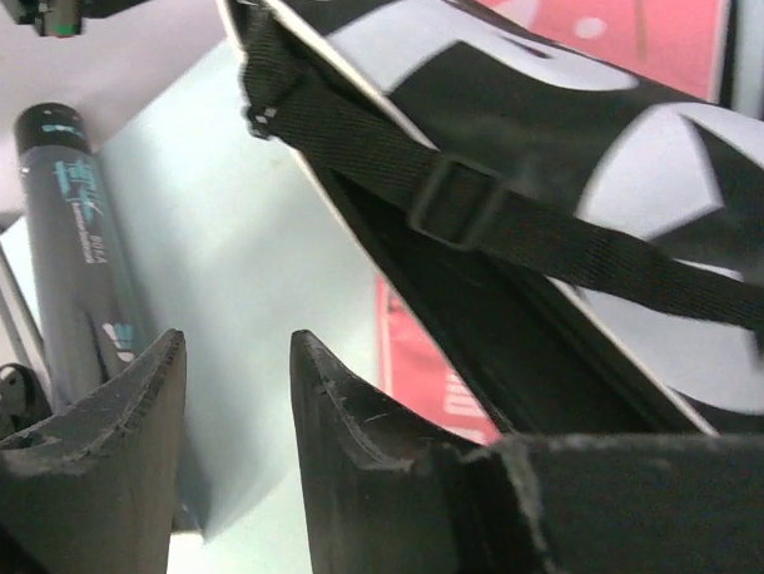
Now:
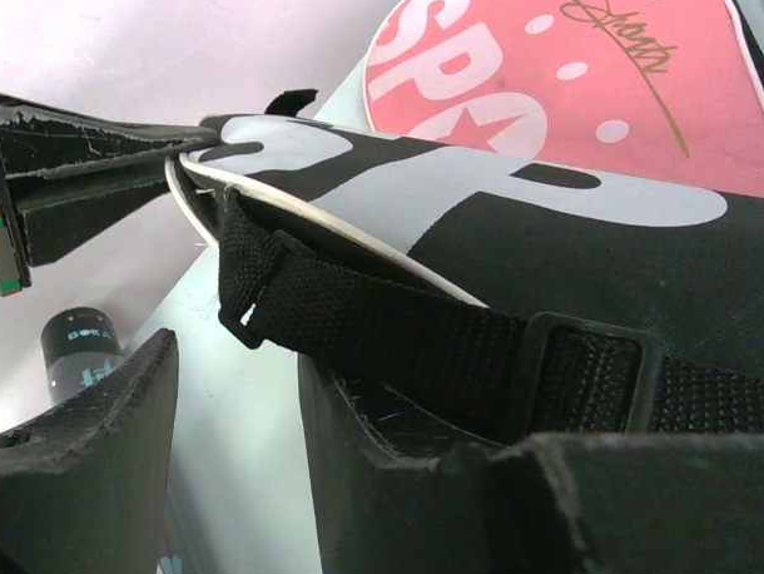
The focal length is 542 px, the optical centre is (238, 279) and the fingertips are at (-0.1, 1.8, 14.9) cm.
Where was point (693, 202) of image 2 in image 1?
[613, 78]
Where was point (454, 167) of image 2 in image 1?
[448, 15]
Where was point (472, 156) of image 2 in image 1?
[466, 10]
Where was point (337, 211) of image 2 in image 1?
[344, 45]
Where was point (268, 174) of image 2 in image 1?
[299, 2]
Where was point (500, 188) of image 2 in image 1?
[475, 40]
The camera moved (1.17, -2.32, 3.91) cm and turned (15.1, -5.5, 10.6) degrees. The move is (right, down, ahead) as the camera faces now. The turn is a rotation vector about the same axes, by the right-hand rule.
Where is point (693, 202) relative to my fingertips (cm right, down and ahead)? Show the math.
In image 1: (613, 78)
Lens distortion: small
Corrected for the turn = (613, 78) rotated by (-15.1, 5.5, -10.6) degrees = (630, 152)
Parallax in x = 630 - 693 = -63 px
Pixels from centre = 630 - 238 = 392 px
Depth = (focal length · move right - pixels from centre · move ahead) / parallax = (542 · 1.17 - 392 · 3.91) / (-63) = (634.14 - 1532.72) / (-63) = -898.58 / (-63) = 14.3 cm
Right of the camera ≈ 12.2 cm
Down from the camera ≈ -2.0 cm
Offset = (right, down, depth) - fingertips = (12.2, -2.0, 14.3) - (-0.1, 1.8, 14.9) = (12.3, -3.8, -0.6) cm
Between the fingers? no
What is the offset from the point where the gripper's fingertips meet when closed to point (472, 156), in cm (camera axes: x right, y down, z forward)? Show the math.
In image 1: (466, 10)
Lens distortion: too large to triangulate
Depth ≈ 16.3 cm
Right of the camera = (x - centre x) · depth / focal length = (472 - 238) · 16.3 / 542 = 7.0 cm
Down from the camera = (y - centre y) · depth / focal length = (156 - 279) · 16.3 / 542 = -3.7 cm
Offset = (right, down, depth) - fingertips = (7.0, -3.7, 16.3) - (-0.1, 1.8, 14.9) = (7.1, -5.5, 1.4) cm
Between the fingers? no
